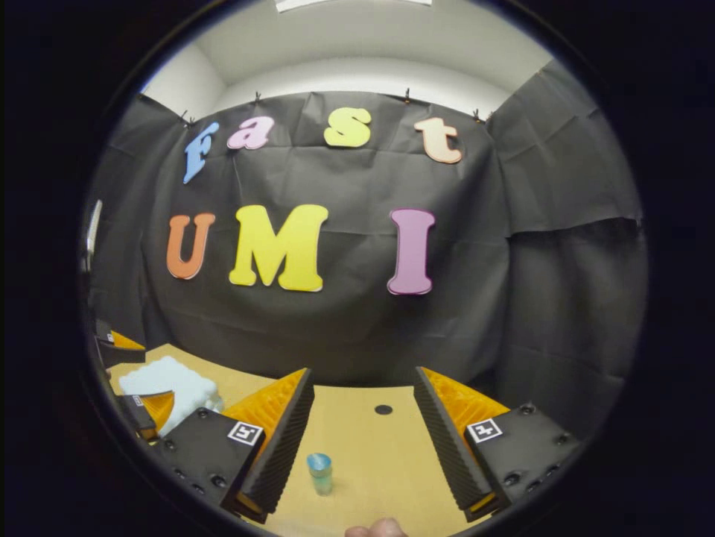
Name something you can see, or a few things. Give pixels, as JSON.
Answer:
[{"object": "bottle", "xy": [319, 473]}]

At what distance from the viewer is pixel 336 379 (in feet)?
2.564

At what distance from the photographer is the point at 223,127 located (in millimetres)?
786

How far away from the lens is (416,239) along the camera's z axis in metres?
0.778

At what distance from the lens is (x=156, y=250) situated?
2.517 feet

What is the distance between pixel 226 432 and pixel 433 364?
822 mm

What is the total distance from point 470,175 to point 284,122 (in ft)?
2.505

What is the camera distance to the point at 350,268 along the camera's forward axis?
76.8 cm

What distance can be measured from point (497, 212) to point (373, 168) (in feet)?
1.650

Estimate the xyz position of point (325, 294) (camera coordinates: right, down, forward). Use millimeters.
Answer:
(-99, 92, 761)

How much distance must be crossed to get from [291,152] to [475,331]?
990 mm

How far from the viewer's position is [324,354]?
78.6cm

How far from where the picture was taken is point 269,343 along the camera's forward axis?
2.569 feet

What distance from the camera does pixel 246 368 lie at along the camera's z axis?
0.772 meters

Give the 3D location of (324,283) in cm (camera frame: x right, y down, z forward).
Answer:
(-10.4, 5.0, 76.7)
